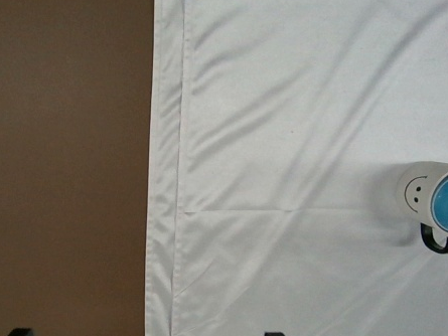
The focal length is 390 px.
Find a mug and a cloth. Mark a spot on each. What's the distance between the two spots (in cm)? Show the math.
Mug: at (447, 197), depth ~ 50.8 cm
Cloth: at (310, 76), depth ~ 54.1 cm
Gap across the image ~ 23.9 cm
Depth gap = 54.1 - 50.8 = 3.3 cm
Total distance = sqrt(gap across the image**2 + depth gap**2) = sqrt(23.9**2 + 3.3**2) = 24.1 cm
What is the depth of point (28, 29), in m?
0.534
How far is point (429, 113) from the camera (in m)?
0.549
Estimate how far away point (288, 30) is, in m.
0.529
